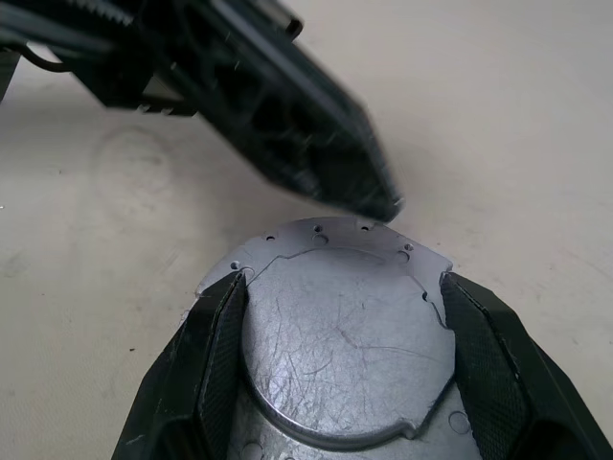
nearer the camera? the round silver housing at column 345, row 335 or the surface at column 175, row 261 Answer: round silver housing at column 345, row 335
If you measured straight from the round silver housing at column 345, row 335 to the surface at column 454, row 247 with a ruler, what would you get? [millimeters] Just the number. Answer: 81
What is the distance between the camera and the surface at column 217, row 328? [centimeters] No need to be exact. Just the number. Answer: 8
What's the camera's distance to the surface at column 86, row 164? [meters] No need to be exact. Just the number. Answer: 0.19
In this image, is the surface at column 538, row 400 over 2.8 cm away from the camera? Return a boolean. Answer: True
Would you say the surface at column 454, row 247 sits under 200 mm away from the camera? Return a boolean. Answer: True
